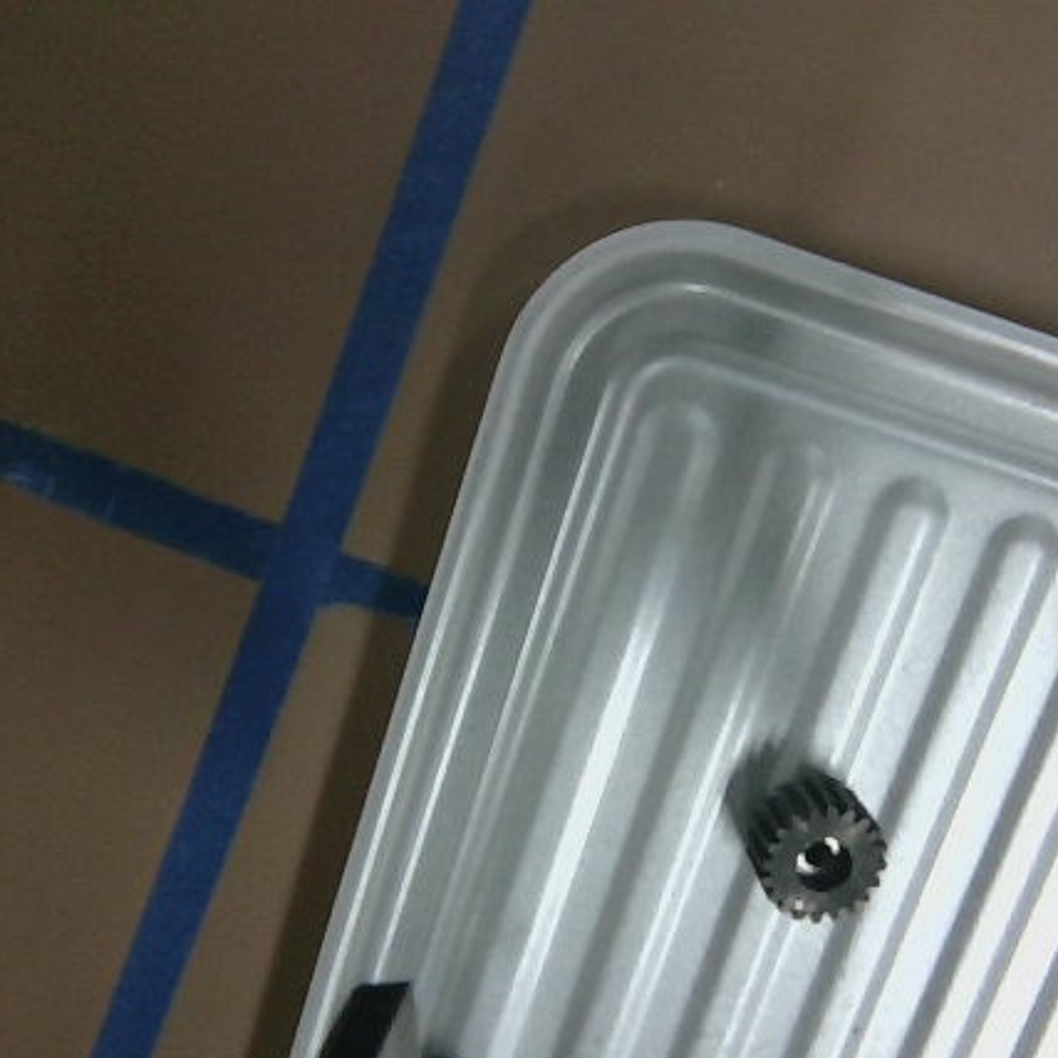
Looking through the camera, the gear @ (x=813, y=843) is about 192 millimetres away.
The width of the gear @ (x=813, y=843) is 21 millimetres.
